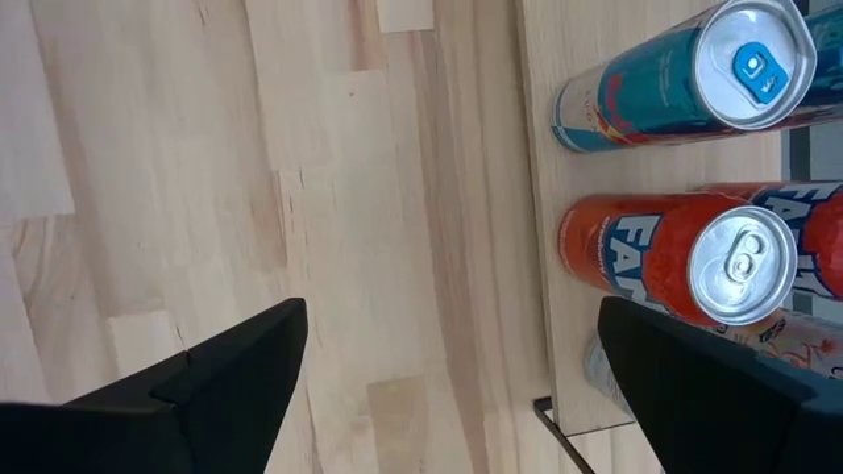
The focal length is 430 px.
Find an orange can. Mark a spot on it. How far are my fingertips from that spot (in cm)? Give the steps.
Where the fingertips would meet: at (458, 312), depth: about 10.9 cm
Orange can: at (689, 252), depth: about 18.8 cm
Ahead = object depth - fingertip depth = 18.8 - 10.9 = 7.9 cm
Right of the fingertips: about 11.0 cm
Down from the fingertips: about -1.3 cm
Distance = sqrt(ahead^2 + right^2 + down^2) = sqrt(7.9^2 + 11.0^2 + (-1.3)^2) = 13.6 cm
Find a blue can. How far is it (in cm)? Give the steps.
Location: (709, 83)
Edges: (672, 28), (693, 139)
Size in pixels = sqrt((693 - 672)^2 + (139 - 28)^2) = 113 px
Physical size: about 4.8 cm
Depth = focal length * physical size / size in pixels = 430 * 4.8 / 113 = 18.3 cm
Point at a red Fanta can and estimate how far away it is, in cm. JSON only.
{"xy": [806, 203], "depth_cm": 22.2}
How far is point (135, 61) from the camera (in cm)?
29.7
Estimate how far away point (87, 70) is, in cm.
29.3
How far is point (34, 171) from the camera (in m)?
0.296
